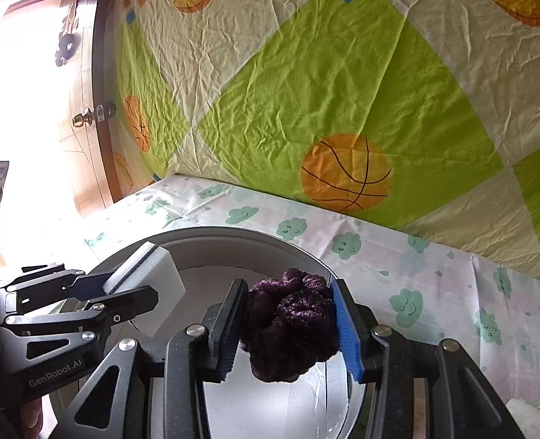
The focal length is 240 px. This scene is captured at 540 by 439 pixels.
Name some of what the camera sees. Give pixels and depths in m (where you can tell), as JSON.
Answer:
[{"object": "wooden door", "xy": [88, 117]}, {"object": "dark purple knitted scrunchie", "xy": [288, 329], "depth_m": 0.091}]

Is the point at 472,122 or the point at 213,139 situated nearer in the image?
the point at 472,122

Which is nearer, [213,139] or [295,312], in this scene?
[295,312]

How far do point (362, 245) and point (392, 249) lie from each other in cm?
4.9

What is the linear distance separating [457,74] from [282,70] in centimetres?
24.9

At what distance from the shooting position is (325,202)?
400mm

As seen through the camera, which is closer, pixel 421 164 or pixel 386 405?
pixel 386 405

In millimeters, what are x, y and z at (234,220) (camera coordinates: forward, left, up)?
(402, 61, -1)

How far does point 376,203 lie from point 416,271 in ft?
0.422

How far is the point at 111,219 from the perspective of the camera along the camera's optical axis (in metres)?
0.407

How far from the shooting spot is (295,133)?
348mm

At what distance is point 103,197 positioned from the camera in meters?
0.732

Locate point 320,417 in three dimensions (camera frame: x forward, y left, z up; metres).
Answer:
(0.133, -0.036, -0.154)

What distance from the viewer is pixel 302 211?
1.353 feet

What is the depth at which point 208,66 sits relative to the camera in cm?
35.7

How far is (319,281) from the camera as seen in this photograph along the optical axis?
11.1 centimetres

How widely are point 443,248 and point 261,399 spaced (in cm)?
34.6

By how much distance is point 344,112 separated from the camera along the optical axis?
0.964 ft
